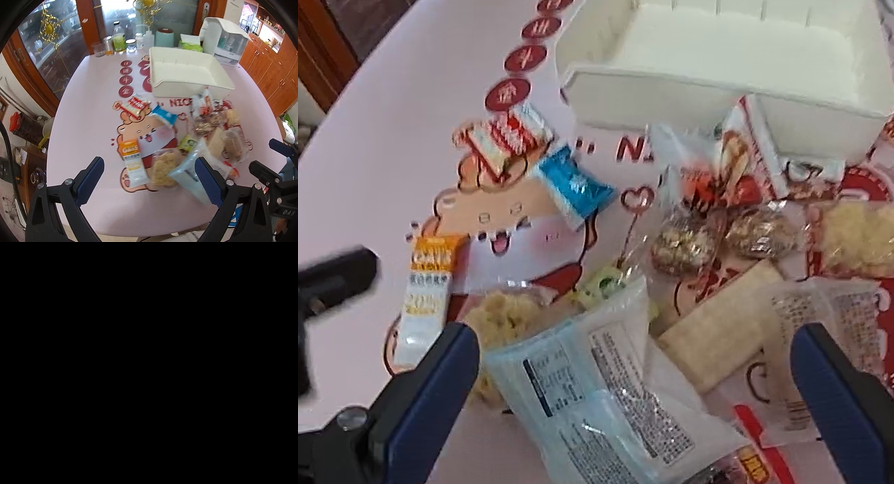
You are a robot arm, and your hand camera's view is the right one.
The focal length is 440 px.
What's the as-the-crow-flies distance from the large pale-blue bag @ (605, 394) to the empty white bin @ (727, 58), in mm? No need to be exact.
381
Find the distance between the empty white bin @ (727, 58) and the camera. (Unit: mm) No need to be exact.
447
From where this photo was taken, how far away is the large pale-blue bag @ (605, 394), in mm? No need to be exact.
262
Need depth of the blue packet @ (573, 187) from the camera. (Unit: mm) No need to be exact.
372
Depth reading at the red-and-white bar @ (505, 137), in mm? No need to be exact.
422
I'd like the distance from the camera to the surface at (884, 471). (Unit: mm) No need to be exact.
60
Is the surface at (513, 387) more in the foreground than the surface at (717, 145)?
Yes.
